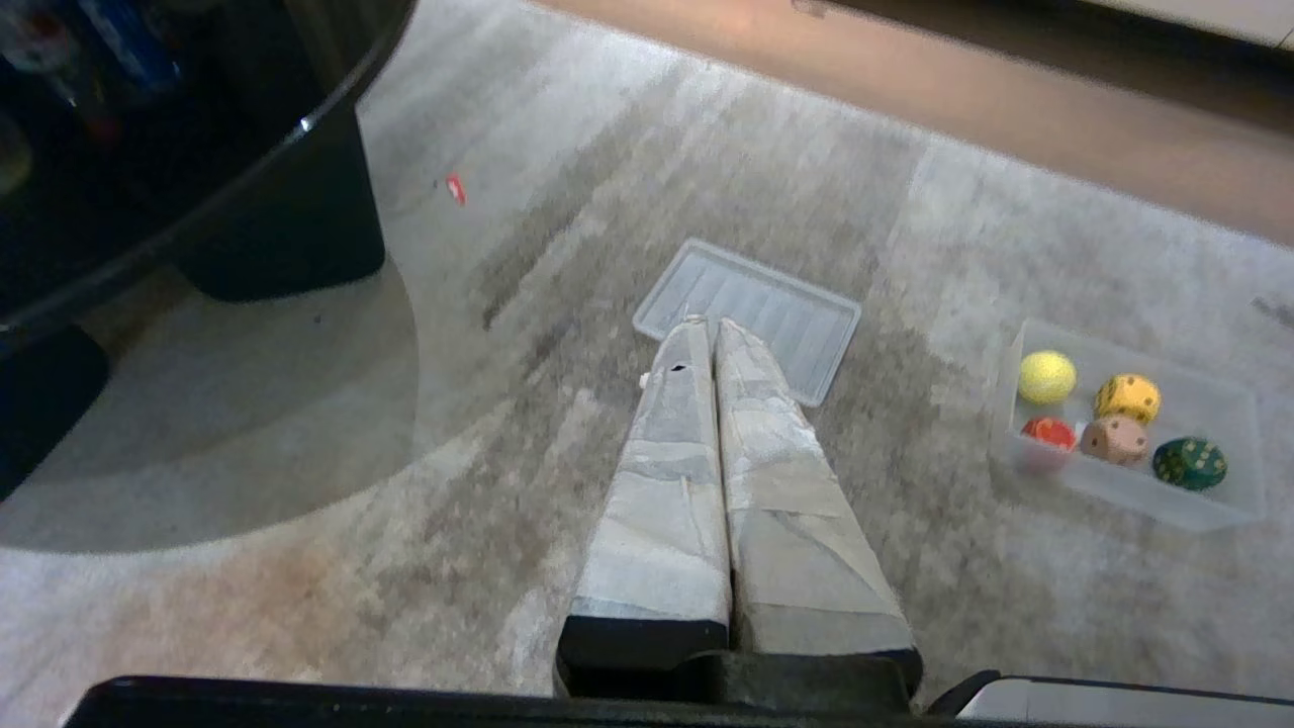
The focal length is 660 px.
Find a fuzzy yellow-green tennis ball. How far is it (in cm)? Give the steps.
Location: (1048, 375)
Edge pixels: (1047, 351), (1047, 403)
Size in pixels = 403 - 351 = 52 px
Actual size ≈ 6.6 cm
Depth = focal length · actual size / size in pixels = 660 · 6.6 / 52 = 83.8 cm
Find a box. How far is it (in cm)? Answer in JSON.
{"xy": [1206, 405], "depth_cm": 80.8}
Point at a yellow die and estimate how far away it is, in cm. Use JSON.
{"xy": [1129, 392], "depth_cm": 78.8}
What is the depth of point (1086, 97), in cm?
120.1
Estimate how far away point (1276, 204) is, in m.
1.058
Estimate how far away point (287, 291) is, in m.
0.903
